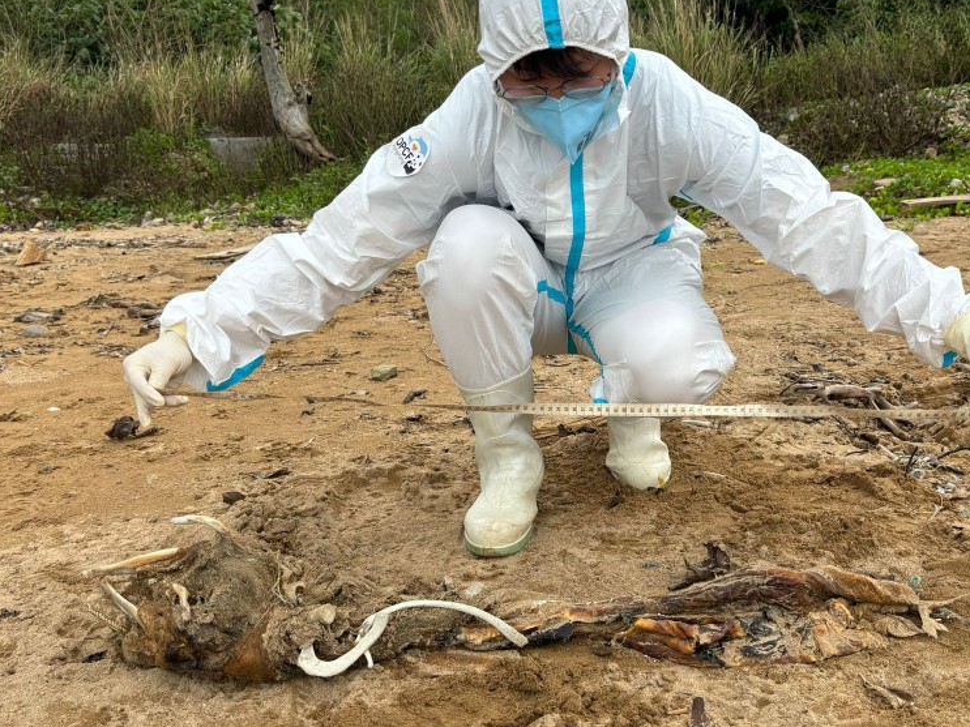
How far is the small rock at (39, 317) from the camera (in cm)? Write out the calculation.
Opposite edges: (15, 317), (62, 317)
True size: about 23.6 cm
Size in the image = 62 - 15 = 47 px
Focal length: about 1000 px
Distance from the camera = focal length * true size / size in the image = 1000 * 23.6 / 47 = 502.1 cm
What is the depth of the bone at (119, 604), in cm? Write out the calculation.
Opposite edges: (100, 582), (144, 623)
True size: about 11.3 cm
Size in the image = sqrt((144 - 100)^2 + (623 - 582)^2) = 60 px
Distance from the camera = focal length * true size / size in the image = 1000 * 11.3 / 60 = 188.3 cm
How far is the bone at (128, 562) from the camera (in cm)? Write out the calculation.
Opposite edges: (85, 576), (182, 548)
True size: about 20.5 cm
Size in the image = sqrt((182 - 85)^2 + (576 - 548)^2) = 101 px
Distance from the camera = focal length * true size / size in the image = 1000 * 20.5 / 101 = 203.0 cm
